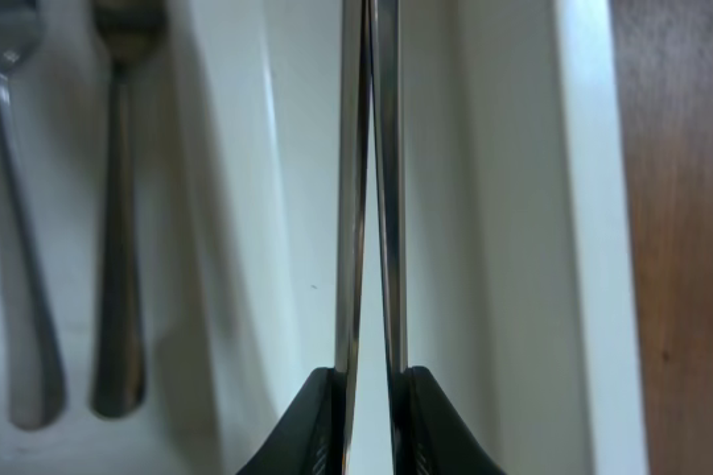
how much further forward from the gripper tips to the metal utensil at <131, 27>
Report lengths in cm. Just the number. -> 8.4
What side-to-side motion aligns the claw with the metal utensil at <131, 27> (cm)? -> left by 7.9
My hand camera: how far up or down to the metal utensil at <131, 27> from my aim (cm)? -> up by 7.3
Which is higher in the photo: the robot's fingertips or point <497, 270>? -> point <497, 270>
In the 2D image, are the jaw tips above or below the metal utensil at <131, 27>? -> below
